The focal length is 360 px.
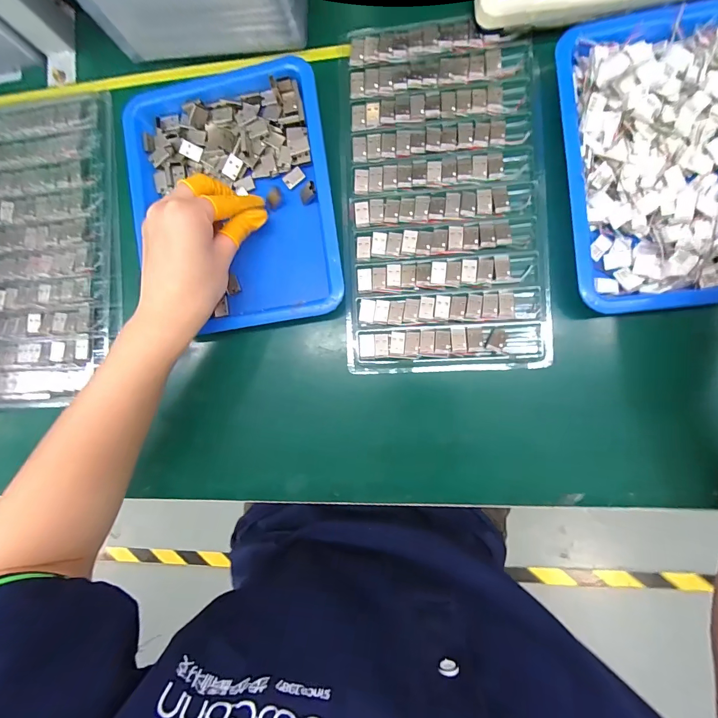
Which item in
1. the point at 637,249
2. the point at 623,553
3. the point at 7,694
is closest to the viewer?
the point at 7,694

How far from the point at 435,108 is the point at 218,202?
19.3 cm

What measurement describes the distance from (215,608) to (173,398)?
7.27 inches

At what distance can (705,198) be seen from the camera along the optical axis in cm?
27.4

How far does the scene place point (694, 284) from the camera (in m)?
0.262

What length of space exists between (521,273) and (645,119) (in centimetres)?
13.2

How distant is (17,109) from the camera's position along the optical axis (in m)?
0.343

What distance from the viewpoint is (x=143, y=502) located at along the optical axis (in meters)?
1.199

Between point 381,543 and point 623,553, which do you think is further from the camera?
point 623,553

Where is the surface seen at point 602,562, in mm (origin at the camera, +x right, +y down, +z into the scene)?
(657, 551, 979)

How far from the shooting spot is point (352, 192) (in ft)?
1.014

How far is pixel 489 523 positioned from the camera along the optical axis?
18.17 inches

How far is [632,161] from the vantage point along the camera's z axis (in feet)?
0.893

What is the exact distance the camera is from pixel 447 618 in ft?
0.750

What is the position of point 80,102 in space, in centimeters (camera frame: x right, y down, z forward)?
(-26.3, -24.2, 34.1)

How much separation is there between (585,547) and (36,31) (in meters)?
1.385

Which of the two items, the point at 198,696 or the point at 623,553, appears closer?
the point at 198,696

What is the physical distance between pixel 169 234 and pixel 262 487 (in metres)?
0.221

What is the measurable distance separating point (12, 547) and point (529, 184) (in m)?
0.459

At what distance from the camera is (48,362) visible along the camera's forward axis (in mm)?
346

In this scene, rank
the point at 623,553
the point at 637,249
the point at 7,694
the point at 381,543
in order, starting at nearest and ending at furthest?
the point at 7,694 → the point at 637,249 → the point at 381,543 → the point at 623,553

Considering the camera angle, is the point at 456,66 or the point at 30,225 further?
the point at 30,225

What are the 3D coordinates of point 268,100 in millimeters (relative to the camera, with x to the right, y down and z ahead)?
(-79, -224, 314)
